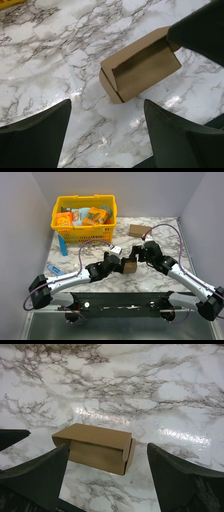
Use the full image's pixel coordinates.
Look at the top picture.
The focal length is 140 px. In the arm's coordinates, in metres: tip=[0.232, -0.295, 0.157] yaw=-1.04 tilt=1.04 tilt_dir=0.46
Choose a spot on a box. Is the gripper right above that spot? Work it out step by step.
Box: at (140, 71)
Going straight down, the gripper lands at: (101, 105)
Error right in the picture ≈ 0.051 m
Error up in the picture ≈ 0.045 m
Picture right, in the arm's axes = (cos(yaw), sin(yaw)) = (cos(-1.04), sin(-1.04)) = (0.506, -0.862)
Picture up, in the arm's axes = (-sin(yaw), cos(yaw)) = (0.862, 0.506)
Move = error right · picture right + error up · picture up = 0.051 · (0.506, -0.862) + 0.045 · (0.862, 0.506) = (0.065, -0.021) m
New position = tip + move = (0.232, -0.295) + (0.065, -0.021) = (0.297, -0.316) m
Distance to move = √(0.065² + (-0.021)²) = 0.068 m
Lined up (within 0.02 m)? 0.068 ≥ 0.02, so no
